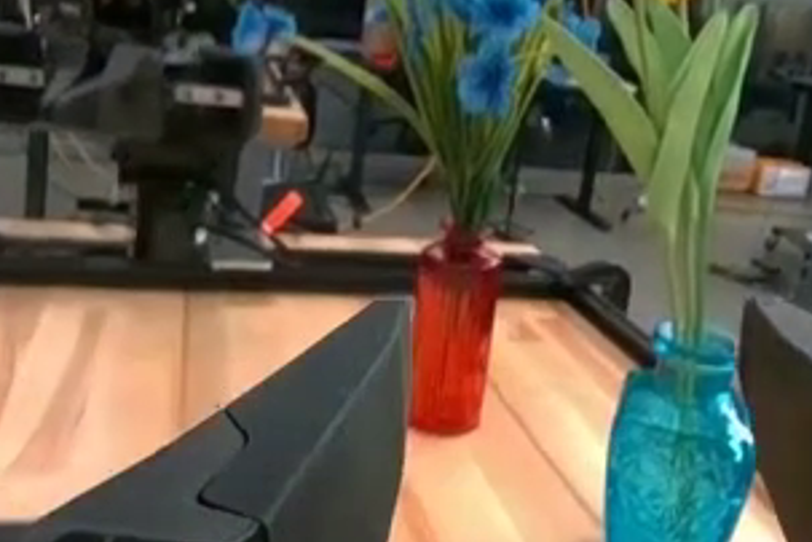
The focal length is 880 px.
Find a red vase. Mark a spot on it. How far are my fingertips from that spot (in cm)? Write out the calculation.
Where the fingertips would meet: at (600, 343), depth ≈ 10.9 cm
Red vase: at (451, 326), depth ≈ 53.9 cm
Forward = object depth − fingertip depth = 53.9 − 10.9 = 43.0 cm
Right of the fingertips ≈ -5.0 cm
Down from the fingertips ≈ 6.2 cm
Total distance = √(forward² + right² + down²) = √(43.0² + (-5.0)² + 6.2²) = 43.7 cm
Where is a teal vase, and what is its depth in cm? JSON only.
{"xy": [679, 465], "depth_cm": 39.2}
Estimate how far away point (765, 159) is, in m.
5.868
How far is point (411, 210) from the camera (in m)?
4.369
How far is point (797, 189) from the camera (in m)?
5.826
